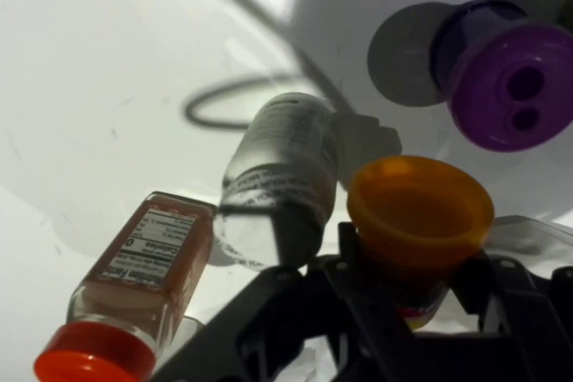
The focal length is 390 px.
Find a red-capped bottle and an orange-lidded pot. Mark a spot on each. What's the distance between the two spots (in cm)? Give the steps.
Red-capped bottle: pixel (137, 265), depth ≈ 18.9 cm
Orange-lidded pot: pixel (420, 203), depth ≈ 15.0 cm
Gap in the image plane ≈ 13.2 cm
Depth gap = 18.9 - 15.0 = 3.9 cm
Total distance = sqrt(gap in the image plane^2 + depth gap^2) = sqrt(13.2^2 + 3.9^2) = 13.8 cm
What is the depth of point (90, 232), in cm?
25.9
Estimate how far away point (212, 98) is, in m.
0.200
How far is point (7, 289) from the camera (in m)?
0.298
